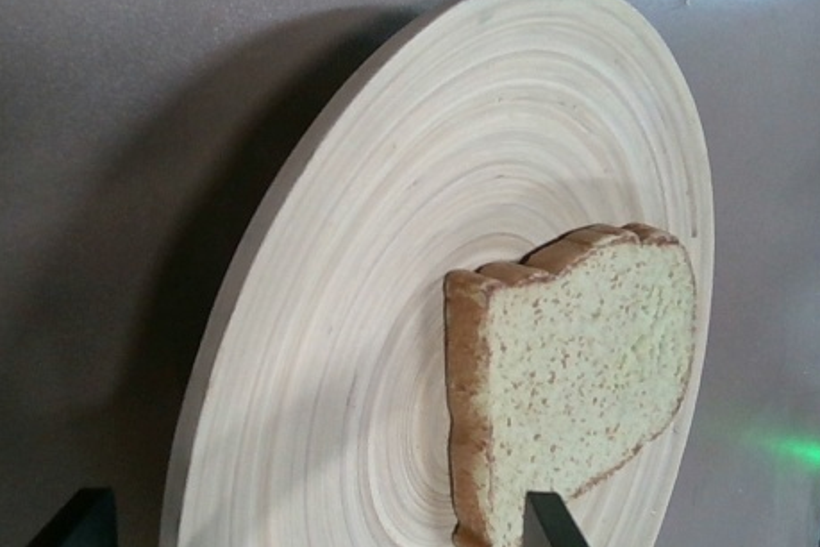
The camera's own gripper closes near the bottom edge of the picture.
How far forward of the tool tip is the plate at (376, 299), along the tool axis (centimeters)? Answer: Approximately 5.5 centimeters.
Is the gripper going to be short of the bread at (583, 370) even after moving 20 centimeters in the direction it points? Answer: no
Left of the end effector or right of it, where's the plate at (376, 299)? Answer: Right, as far as I can tell.
Looking at the image, how far left or right of the fingertips is the bread at (583, 370) (centimeters)? Answer: It comes to 10.0 centimeters to the right.
